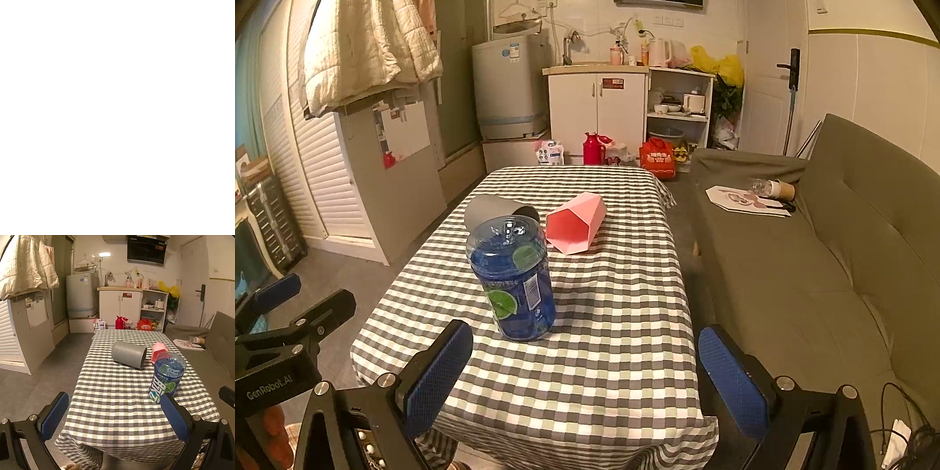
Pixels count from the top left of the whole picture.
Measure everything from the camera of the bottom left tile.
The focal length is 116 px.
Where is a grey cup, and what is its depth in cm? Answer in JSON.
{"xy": [129, 354], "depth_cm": 34.0}
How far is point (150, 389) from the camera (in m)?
0.26
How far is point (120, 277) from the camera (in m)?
1.84
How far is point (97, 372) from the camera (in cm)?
34.7
